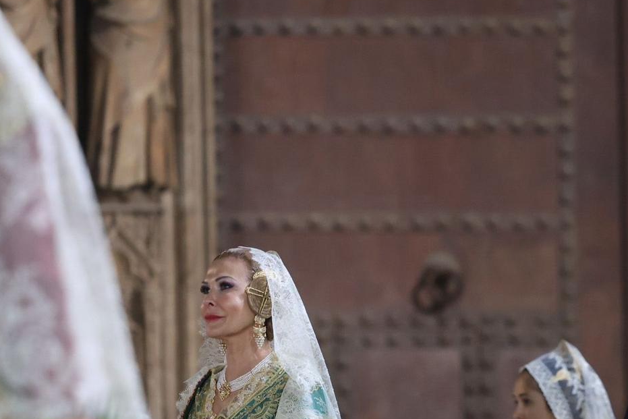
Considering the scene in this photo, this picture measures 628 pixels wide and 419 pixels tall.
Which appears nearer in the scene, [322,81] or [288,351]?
[288,351]

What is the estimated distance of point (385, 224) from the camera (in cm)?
1650

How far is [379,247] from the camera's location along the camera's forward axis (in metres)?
16.5

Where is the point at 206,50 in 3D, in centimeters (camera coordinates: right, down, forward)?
(-50, -73, 1614)

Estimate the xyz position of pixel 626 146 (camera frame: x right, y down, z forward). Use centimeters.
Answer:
(150, -30, 1675)

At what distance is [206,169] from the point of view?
16099mm

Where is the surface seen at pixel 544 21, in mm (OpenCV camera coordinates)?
(1110, -906, 16792)

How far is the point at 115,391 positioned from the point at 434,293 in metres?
11.5

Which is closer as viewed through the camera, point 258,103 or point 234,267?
point 234,267

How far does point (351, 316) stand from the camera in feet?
53.7

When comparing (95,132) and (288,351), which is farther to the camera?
(95,132)

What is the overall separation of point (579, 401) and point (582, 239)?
542cm

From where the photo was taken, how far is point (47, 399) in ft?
15.8

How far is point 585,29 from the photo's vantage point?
55.3ft

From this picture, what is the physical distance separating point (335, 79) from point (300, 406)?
7.48 meters

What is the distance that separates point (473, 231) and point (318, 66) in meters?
1.08

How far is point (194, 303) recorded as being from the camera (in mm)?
15560

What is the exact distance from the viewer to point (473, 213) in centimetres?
1659

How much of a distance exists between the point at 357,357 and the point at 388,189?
84 cm

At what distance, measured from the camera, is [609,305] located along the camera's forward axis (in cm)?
1662

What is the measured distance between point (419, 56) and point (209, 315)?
7055 mm
